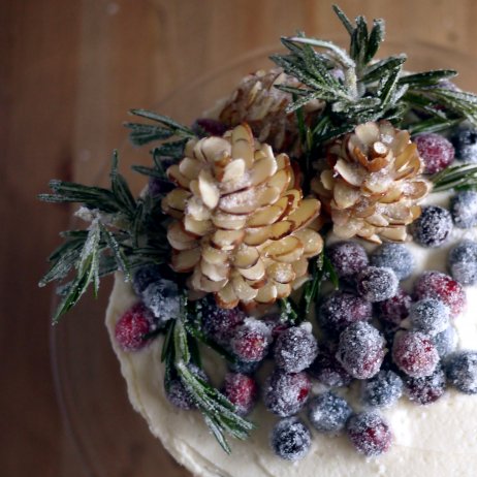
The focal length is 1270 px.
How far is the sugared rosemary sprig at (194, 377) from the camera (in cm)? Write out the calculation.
Edges: (167, 329), (229, 453)
Actual span: about 4.8 cm
Apparent span = sqrt((229 - 167)^2 + (453 - 329)^2) = 139 px
Depth = focal length * actual span / apparent span = 1270 * 4.8 / 139 = 43.9 cm
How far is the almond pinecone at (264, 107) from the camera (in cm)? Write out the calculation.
Edges: (277, 68), (277, 151)
Actual span: about 2.9 cm
Apparent span = 151 - 68 = 83 px
Depth = focal length * actual span / apparent span = 1270 * 2.9 / 83 = 44.4 cm
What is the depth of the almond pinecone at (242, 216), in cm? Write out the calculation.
Edges: (245, 124), (245, 306)
Actual span: about 5.7 cm
Apparent span = 306 - 124 = 182 px
Depth = focal length * actual span / apparent span = 1270 * 5.7 / 182 = 39.8 cm
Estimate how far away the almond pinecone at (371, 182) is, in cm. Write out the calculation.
Edges: (374, 122), (374, 243)
Actual span: about 4.0 cm
Apparent span = 243 - 122 = 121 px
Depth = focal length * actual span / apparent span = 1270 * 4.0 / 121 = 42.0 cm
